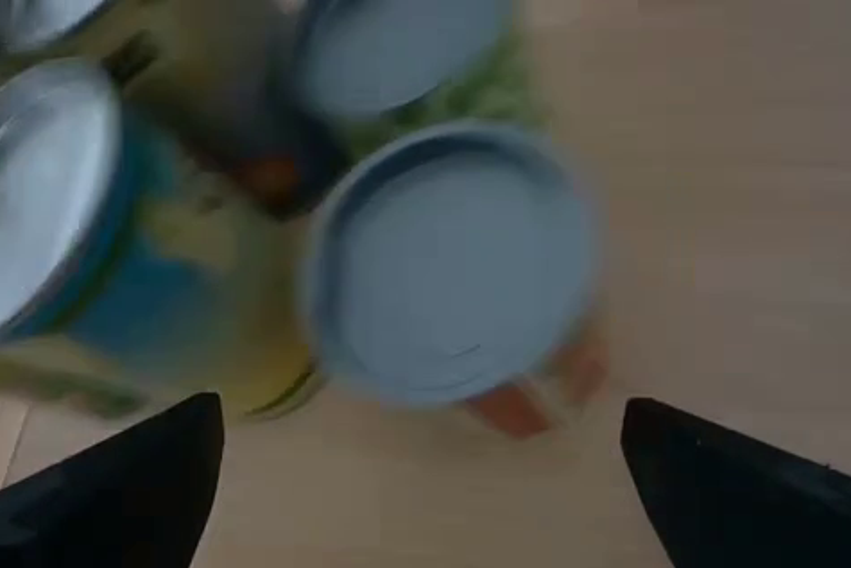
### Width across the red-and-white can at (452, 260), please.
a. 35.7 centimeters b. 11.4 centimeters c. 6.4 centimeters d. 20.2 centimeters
c. 6.4 centimeters

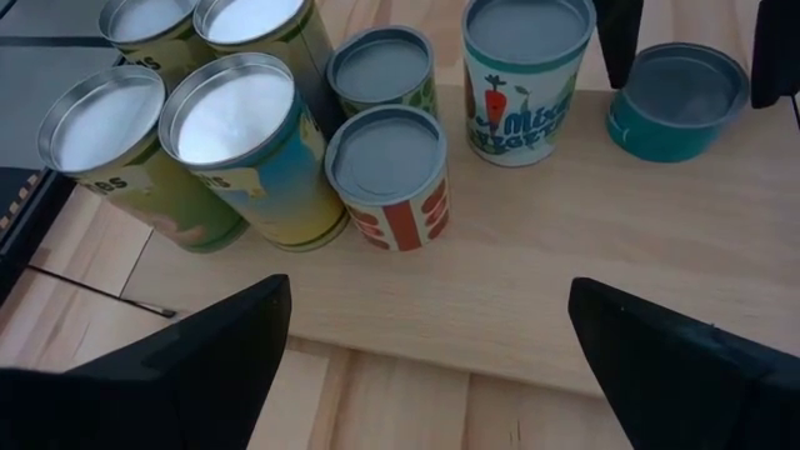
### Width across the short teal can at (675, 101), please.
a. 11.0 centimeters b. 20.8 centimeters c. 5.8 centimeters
c. 5.8 centimeters

